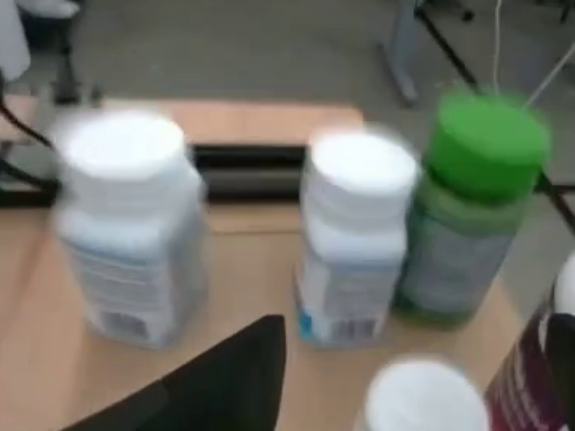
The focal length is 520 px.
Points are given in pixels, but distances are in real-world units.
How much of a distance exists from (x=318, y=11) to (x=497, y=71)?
1.089 m

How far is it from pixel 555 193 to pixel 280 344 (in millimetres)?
2138

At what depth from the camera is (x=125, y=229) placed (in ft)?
0.549

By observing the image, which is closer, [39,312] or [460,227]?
[460,227]

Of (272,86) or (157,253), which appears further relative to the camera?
(272,86)

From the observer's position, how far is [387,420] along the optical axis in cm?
12.2

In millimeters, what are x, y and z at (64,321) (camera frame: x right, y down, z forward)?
(-158, 77, 394)

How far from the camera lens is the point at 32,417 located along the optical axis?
338mm

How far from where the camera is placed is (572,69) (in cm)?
289.3

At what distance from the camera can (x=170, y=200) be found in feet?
0.561

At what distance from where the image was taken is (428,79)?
2.593 m

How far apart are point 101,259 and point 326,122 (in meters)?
0.466

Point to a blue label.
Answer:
(305, 323)

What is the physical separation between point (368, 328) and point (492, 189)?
0.249 feet

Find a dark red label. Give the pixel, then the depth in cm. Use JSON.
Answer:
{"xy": [524, 414], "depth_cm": 13.8}

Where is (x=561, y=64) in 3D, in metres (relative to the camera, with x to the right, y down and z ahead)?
(1.582, -0.880, 2.838)

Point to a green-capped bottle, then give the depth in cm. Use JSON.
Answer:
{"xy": [471, 209], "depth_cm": 18.1}

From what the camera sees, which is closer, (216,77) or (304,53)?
(216,77)

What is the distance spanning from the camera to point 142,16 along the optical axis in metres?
2.818

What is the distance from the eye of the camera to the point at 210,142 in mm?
556
